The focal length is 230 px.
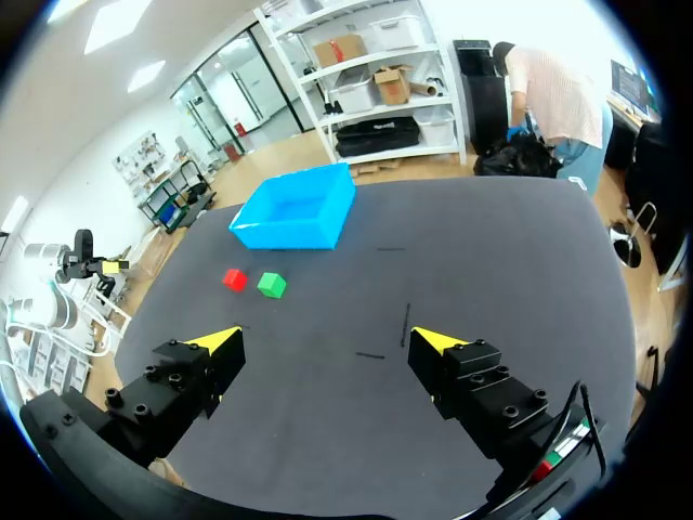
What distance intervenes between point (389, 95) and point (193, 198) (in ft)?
10.910

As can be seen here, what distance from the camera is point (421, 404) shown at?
7.47 inches

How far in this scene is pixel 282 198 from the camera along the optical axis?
0.543 m

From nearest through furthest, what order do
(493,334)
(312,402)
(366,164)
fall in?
1. (493,334)
2. (312,402)
3. (366,164)

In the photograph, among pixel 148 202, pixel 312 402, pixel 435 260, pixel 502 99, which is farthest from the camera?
pixel 148 202

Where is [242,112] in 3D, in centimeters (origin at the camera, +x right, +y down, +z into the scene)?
(-167.1, -254.6, 334.1)

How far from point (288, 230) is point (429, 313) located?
25.5cm

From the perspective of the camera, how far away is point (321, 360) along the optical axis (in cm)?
27.0

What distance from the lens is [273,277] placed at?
14.18 inches

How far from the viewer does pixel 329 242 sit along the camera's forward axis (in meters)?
0.377

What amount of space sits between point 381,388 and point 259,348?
193mm

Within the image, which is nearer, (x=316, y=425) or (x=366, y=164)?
(x=316, y=425)

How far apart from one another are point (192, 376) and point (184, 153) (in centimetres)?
523.0

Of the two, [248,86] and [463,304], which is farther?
[248,86]

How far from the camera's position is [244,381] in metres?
0.281

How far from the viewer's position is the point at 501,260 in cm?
25.3

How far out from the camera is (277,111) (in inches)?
127.63

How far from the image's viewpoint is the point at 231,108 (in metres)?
3.325

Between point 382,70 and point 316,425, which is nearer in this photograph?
point 316,425

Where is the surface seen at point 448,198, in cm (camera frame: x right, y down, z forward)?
(20.3, -9.6, 36.4)

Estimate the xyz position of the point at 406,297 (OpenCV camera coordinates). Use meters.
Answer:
(0.093, 0.058, 0.284)

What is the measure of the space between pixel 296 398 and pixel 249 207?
1.288 ft

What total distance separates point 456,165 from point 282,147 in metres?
2.634
